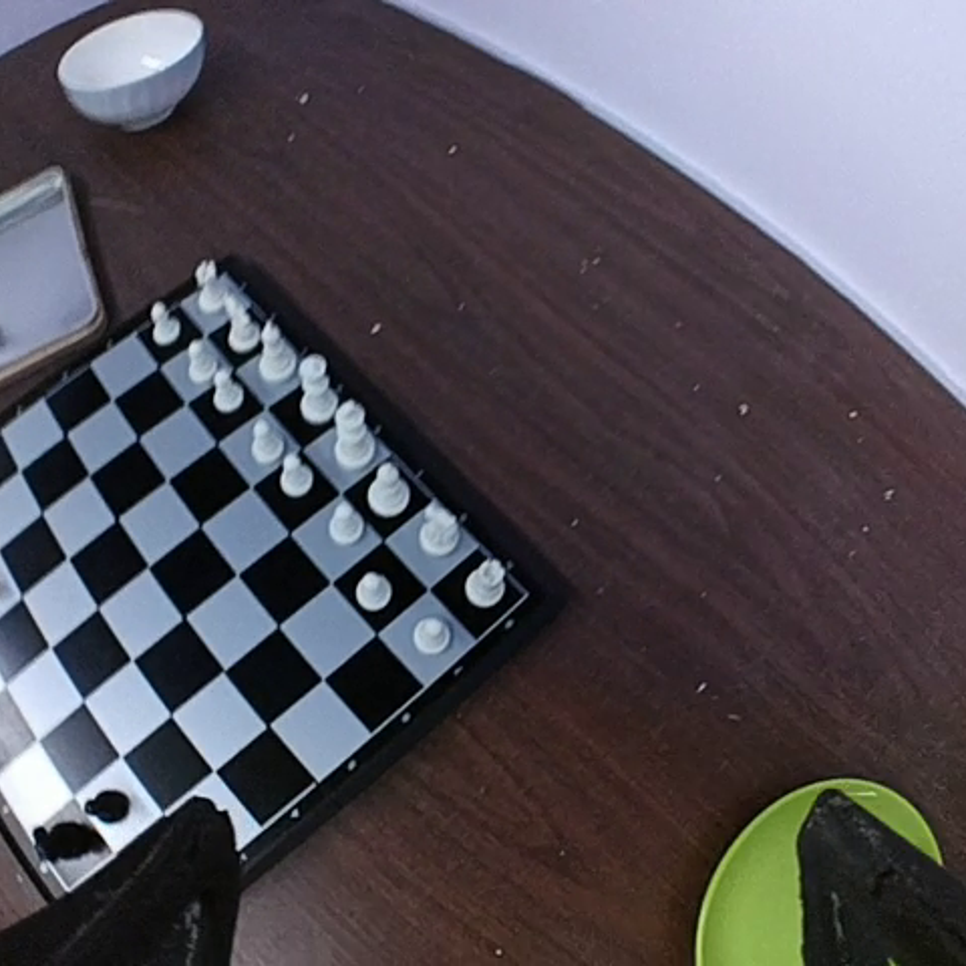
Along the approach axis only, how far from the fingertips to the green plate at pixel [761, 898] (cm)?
Around 10.6 cm forward.
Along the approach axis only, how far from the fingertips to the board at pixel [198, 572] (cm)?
Around 18.8 cm forward.
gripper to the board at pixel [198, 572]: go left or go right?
Left, no doubt.
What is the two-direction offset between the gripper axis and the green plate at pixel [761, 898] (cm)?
Shift 12.2 cm right and 21.0 cm down.
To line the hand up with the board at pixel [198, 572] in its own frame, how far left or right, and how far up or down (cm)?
You'd move 14.5 cm left and 7.1 cm down.
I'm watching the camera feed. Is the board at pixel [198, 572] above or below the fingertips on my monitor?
In the image, the board at pixel [198, 572] is above the fingertips.
